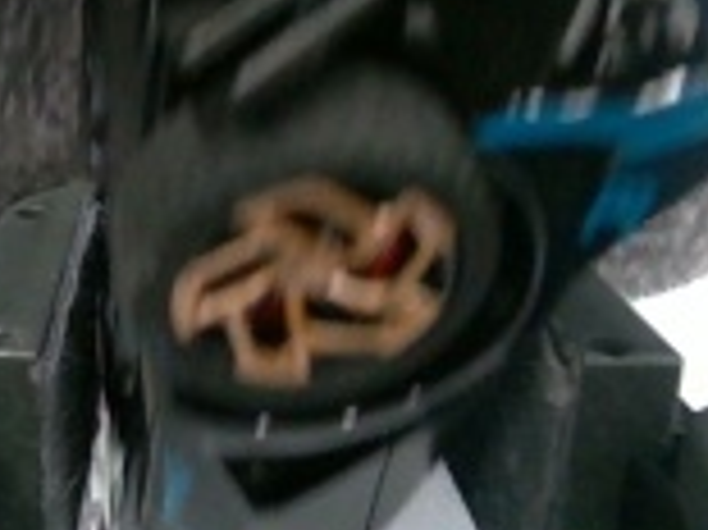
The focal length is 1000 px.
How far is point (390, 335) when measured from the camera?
7.3 cm

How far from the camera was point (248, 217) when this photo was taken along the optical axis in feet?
0.218

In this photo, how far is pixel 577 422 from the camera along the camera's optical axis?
76 mm

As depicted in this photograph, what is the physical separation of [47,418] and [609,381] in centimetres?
4.0

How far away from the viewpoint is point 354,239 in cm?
6.8

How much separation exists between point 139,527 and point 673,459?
4.2 centimetres

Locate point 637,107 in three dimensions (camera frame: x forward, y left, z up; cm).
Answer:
(6.4, -1.7, 1.0)

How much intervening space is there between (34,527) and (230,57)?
38mm

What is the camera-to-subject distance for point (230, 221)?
0.067 m

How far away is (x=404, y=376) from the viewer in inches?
2.96

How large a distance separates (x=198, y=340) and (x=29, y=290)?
0.053ft

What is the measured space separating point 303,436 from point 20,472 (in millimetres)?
22

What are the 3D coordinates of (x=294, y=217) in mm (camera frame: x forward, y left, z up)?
(67, 4, 3)

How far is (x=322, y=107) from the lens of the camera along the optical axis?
6.5 cm

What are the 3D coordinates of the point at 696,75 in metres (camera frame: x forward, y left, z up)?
(0.064, -0.020, 0.012)

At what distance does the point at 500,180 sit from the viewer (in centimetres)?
6.7

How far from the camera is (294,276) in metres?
0.069
